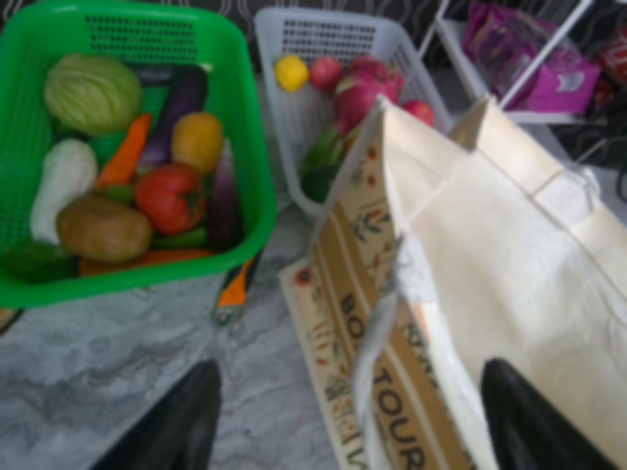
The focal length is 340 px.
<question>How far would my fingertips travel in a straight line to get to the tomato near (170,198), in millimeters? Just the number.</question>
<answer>338</answer>
